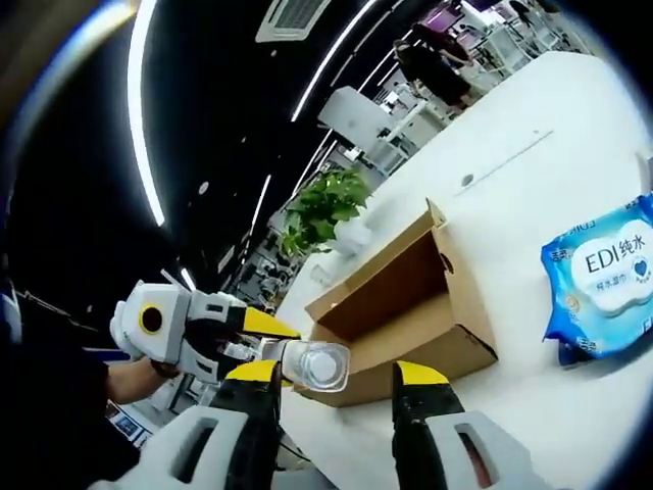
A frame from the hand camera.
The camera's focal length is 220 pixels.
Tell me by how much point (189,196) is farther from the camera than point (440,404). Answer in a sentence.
The front-to-back separation from point (440,404) back to point (189,196) is 243.9 cm.
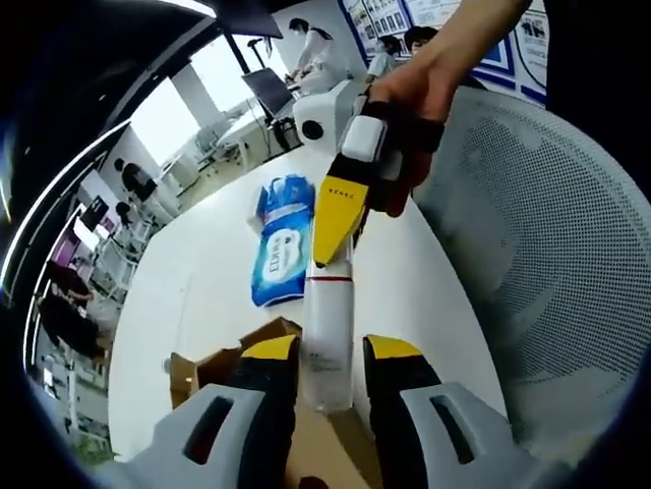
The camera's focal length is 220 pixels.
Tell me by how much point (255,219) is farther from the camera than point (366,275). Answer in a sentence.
The front-to-back separation from point (366,275) back to point (255,219) is 10.7 cm.
